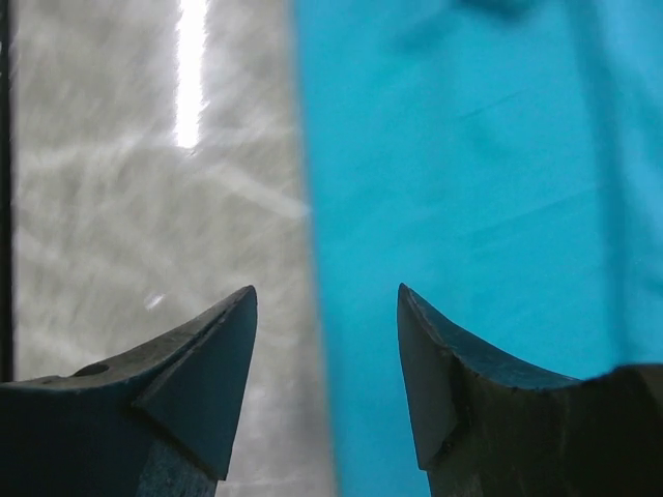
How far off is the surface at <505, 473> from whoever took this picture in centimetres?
About 5.9 cm.
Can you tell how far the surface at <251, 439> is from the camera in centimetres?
About 24.3 cm.
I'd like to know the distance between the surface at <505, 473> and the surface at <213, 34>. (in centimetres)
About 24.1 cm.
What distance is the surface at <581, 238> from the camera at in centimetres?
About 25.8 cm.
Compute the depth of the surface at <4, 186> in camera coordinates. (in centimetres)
About 21.5 cm.
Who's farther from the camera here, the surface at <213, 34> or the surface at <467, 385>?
The surface at <213, 34>.
